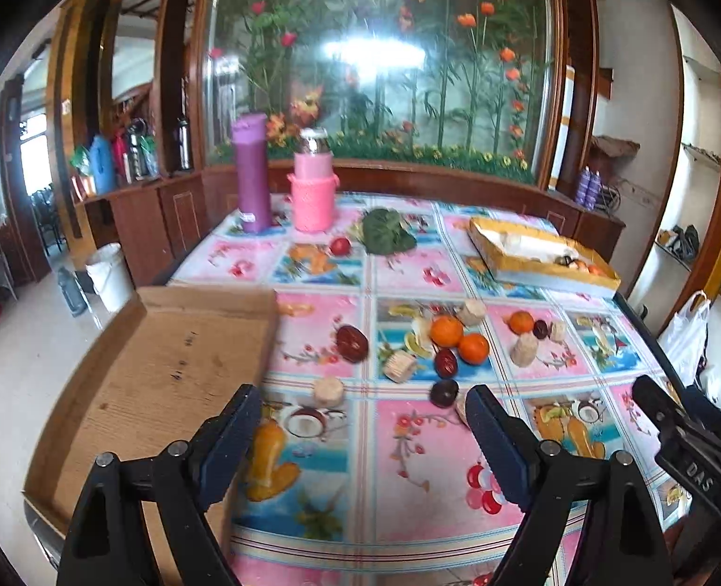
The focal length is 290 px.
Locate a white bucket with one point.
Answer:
[110, 276]

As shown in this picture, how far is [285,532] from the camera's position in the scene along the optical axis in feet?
0.46

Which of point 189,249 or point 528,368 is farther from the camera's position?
point 189,249

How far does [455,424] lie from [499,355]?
0.11 m

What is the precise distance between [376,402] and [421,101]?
1.40 metres

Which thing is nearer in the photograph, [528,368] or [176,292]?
[528,368]

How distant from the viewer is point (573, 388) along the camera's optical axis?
0.25 metres

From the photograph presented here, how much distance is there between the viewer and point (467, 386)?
0.26 metres

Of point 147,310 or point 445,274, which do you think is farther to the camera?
point 445,274

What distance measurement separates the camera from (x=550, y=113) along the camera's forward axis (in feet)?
3.43

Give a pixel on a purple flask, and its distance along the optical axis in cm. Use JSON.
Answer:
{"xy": [251, 172], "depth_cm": 45.8}

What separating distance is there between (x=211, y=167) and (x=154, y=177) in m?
0.36

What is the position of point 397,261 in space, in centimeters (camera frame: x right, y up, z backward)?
(5.8, 4.9, -44.7)

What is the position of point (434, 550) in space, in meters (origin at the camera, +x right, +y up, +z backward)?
(0.050, -0.173, -0.132)

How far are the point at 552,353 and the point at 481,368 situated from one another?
11.2cm

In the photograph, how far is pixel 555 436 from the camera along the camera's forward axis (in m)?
0.20

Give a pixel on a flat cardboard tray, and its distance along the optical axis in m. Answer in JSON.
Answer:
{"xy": [164, 367], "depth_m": 0.243}

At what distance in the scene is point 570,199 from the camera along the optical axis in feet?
4.10

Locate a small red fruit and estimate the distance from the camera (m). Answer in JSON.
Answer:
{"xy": [340, 245], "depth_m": 0.442}

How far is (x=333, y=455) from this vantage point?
197 mm

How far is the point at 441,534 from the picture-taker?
0.466 ft

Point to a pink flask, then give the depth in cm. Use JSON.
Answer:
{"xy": [313, 189], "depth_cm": 46.8}
